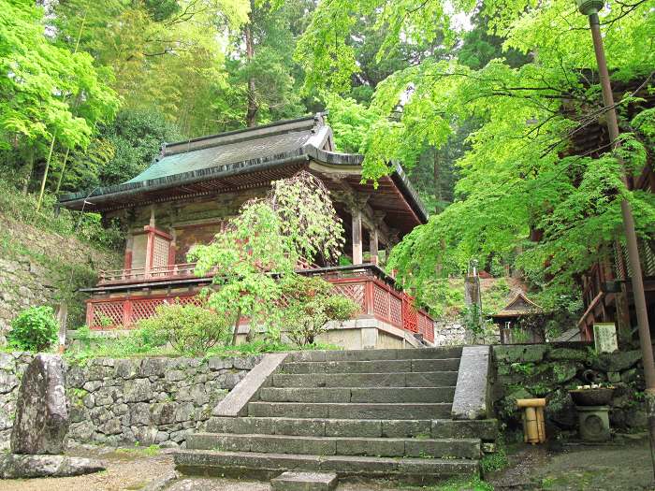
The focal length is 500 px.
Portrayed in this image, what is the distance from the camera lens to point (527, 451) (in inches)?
229

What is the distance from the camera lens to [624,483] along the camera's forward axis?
13.9 ft

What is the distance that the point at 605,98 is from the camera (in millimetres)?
4594

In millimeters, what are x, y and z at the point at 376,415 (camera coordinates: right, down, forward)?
(573, 1987, 5824)

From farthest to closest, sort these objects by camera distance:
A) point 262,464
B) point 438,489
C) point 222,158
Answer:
point 222,158 > point 262,464 > point 438,489

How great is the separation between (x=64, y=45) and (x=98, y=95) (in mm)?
2801

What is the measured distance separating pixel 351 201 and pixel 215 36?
13.4 m

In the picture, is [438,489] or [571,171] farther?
[571,171]

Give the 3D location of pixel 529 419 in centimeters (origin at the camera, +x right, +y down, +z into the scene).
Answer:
(256, 221, 634)

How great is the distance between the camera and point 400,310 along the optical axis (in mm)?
13055

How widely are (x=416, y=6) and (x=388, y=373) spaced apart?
4.56 meters

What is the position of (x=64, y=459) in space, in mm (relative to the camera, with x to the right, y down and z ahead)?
(-3127, 2544, 5926)

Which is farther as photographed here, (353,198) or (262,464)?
(353,198)

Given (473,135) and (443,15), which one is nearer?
(443,15)

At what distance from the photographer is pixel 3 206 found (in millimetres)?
15453

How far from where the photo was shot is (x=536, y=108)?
630 centimetres

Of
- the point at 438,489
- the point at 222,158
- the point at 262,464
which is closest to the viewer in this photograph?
the point at 438,489

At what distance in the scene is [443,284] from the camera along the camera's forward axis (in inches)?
921

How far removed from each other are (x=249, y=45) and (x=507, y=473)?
2738 cm

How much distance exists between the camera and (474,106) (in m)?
6.10

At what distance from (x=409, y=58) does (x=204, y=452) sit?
99.0ft

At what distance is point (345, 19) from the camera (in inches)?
219

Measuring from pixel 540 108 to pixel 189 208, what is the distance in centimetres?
1118
